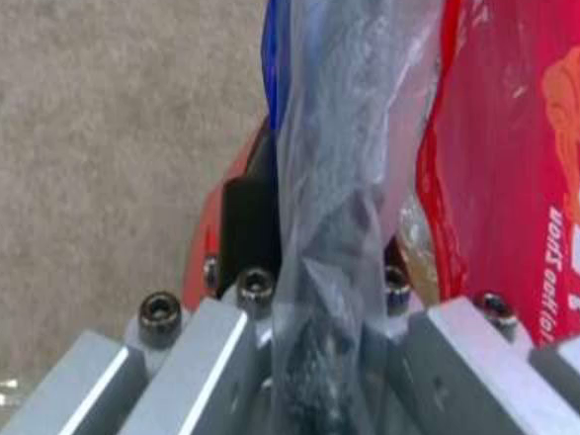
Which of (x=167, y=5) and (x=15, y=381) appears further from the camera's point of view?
(x=167, y=5)

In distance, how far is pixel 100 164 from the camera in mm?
432

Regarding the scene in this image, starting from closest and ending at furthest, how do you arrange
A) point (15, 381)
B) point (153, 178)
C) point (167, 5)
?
point (15, 381), point (153, 178), point (167, 5)

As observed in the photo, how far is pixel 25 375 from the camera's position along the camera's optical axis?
355mm

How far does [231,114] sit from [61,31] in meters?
0.20

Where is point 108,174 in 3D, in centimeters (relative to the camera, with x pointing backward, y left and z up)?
(-43.0, 16.7, 3.0)

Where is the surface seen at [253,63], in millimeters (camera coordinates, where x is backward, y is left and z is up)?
(-514, 40, 125)

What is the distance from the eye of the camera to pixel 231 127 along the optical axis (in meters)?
0.48

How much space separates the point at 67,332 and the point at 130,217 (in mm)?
90

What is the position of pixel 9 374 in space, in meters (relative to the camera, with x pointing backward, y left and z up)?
(-0.353, 0.212, -0.089)

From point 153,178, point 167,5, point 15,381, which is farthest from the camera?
point 167,5

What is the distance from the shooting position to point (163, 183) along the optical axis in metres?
0.44

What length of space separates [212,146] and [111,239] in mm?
118

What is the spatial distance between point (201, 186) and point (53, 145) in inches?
5.56

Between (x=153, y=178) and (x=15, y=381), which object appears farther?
(x=153, y=178)

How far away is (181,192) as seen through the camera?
43.8cm

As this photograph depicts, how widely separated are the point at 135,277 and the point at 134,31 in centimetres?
21.7

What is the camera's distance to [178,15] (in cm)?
52.1

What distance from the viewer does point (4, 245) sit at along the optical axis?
387 millimetres

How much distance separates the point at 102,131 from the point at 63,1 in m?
0.14

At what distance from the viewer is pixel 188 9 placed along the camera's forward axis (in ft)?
1.73

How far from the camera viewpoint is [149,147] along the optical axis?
45.0 centimetres
